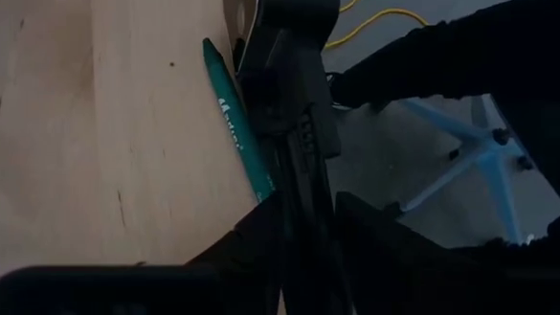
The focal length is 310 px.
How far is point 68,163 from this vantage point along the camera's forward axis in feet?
0.38

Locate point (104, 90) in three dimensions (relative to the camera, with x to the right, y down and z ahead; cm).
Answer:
(-7.2, -2.8, 12.8)

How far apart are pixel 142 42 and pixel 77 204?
0.07 m

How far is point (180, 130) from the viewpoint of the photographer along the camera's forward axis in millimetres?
130

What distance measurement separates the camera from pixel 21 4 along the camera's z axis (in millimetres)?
131

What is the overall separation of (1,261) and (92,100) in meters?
0.06

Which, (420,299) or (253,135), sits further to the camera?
(253,135)

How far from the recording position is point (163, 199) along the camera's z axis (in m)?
0.12

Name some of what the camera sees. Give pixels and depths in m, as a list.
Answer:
- dark frame bar (289,104): 0.105 m
- teal stick (234,123): 0.121 m

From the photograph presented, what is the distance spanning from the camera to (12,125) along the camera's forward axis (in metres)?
0.12

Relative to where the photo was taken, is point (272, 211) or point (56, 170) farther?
point (56, 170)

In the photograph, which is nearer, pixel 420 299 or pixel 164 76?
pixel 420 299

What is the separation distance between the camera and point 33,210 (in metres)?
0.11

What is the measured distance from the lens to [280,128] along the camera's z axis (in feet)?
0.36

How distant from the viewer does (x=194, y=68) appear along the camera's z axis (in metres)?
0.14

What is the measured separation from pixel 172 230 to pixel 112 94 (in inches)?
2.43

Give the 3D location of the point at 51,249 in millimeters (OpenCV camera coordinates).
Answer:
(-79, 32, 108)

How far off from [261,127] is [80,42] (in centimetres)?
8.9
